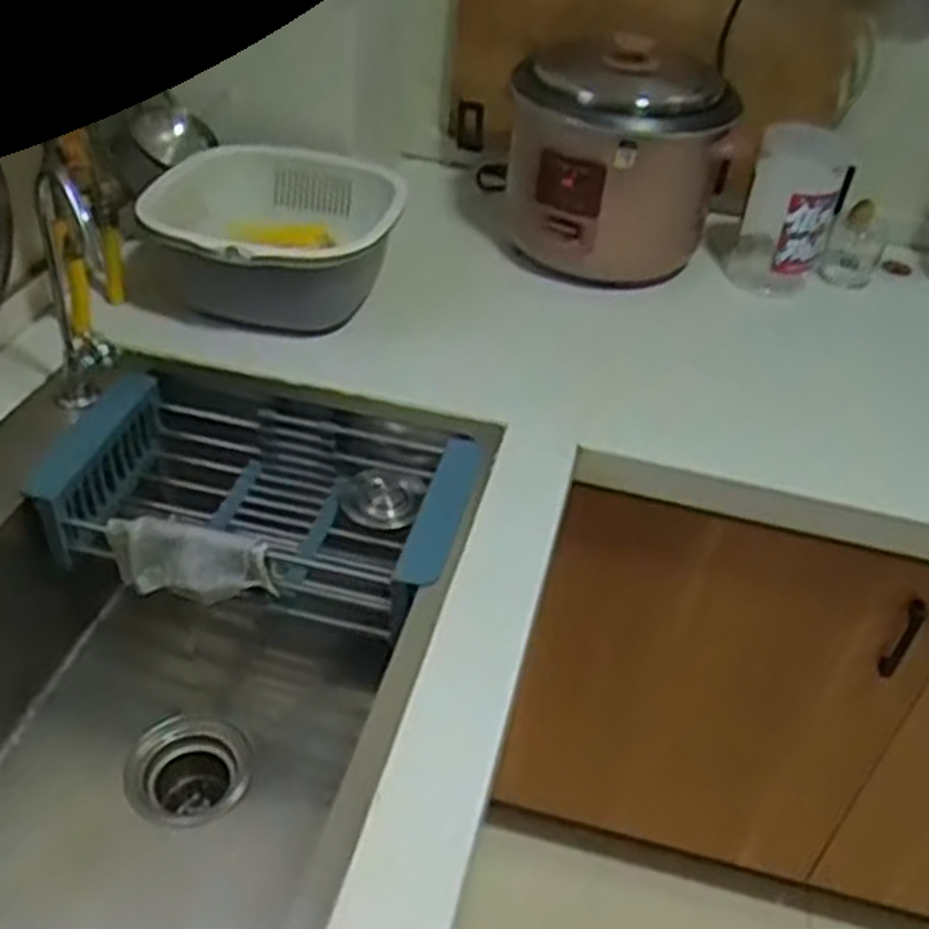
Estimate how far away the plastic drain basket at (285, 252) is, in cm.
103.1
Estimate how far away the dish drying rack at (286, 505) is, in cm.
89.7
